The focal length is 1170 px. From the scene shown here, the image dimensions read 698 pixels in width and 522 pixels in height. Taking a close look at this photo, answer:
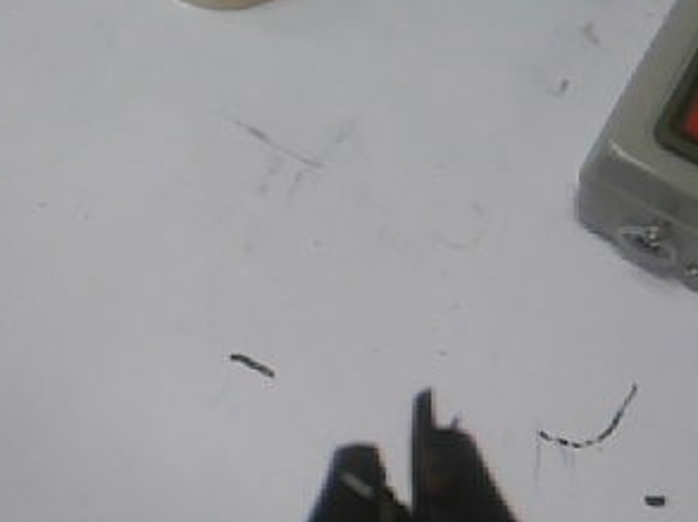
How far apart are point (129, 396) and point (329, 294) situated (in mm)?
70

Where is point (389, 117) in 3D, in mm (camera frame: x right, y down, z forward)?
(14, -50, 404)

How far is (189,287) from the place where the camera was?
1.244ft

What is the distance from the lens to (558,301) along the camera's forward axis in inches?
14.97

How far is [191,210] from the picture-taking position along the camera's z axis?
1.277 ft

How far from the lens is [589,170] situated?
14.16 inches

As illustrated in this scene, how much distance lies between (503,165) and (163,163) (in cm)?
11.5

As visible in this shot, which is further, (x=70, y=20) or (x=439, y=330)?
(x=70, y=20)

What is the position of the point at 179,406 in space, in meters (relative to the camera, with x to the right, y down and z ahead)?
(-0.052, 0.044, 0.365)

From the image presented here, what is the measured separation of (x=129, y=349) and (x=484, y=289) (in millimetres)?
115

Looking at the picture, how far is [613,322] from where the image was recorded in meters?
0.378

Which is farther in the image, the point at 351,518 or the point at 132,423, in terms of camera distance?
the point at 132,423

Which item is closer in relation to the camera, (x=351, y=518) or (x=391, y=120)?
(x=351, y=518)

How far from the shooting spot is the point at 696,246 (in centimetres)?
35.9

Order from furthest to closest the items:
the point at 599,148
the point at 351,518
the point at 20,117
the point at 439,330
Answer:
the point at 20,117
the point at 439,330
the point at 599,148
the point at 351,518

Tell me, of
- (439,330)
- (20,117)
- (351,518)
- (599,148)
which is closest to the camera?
(351,518)

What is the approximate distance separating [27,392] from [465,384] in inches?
5.31

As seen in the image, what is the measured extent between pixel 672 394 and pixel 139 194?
0.606ft

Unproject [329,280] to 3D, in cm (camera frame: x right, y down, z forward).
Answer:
(-0.6, 0.6, 38.2)

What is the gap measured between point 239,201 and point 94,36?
0.082 meters

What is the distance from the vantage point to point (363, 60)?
413mm

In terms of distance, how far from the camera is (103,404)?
0.364 metres

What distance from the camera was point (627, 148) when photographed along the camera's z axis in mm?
345
